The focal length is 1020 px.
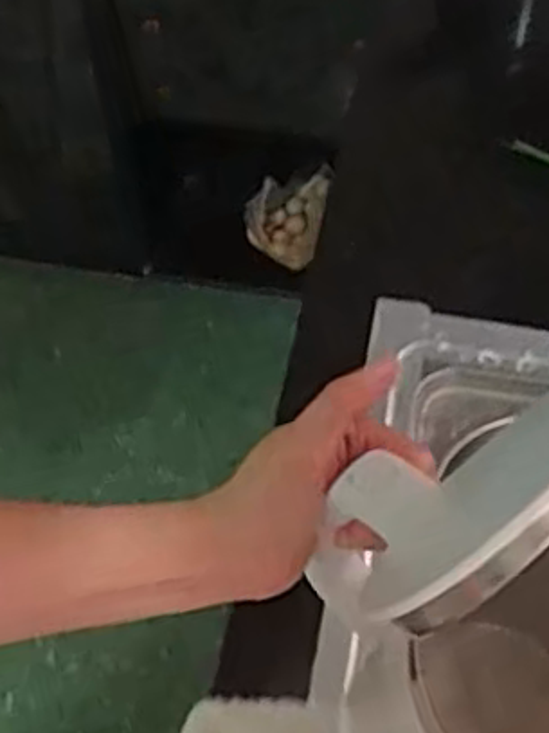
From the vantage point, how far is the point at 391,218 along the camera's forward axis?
169.6 cm

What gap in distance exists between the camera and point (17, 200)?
71.54 inches

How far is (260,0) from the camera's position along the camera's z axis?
52.33 inches

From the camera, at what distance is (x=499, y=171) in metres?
1.608

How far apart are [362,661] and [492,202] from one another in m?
1.128

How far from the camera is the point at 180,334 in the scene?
5.860 feet

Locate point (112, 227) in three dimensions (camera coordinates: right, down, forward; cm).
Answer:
(-29.4, -25.3, 182.1)

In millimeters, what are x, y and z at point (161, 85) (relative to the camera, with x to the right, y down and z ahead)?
(-169, -420, 1487)

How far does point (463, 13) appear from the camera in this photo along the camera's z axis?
1.363m

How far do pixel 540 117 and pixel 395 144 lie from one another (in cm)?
22.0

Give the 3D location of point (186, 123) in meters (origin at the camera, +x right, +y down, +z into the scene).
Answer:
(-0.138, -0.381, 1.564)

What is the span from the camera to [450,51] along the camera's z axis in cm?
141.9

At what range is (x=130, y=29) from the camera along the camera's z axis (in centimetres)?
138.4

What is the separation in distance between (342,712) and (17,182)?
1.347m

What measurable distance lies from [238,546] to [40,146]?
1352 mm

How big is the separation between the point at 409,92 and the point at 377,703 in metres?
1.041

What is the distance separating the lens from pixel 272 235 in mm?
1784
